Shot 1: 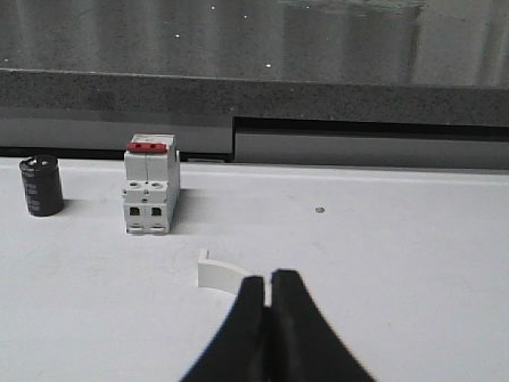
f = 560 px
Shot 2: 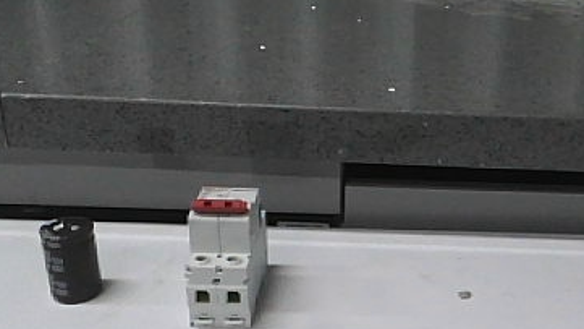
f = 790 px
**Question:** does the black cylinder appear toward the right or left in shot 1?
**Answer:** left

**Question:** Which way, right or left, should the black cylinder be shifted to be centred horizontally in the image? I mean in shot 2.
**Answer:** right

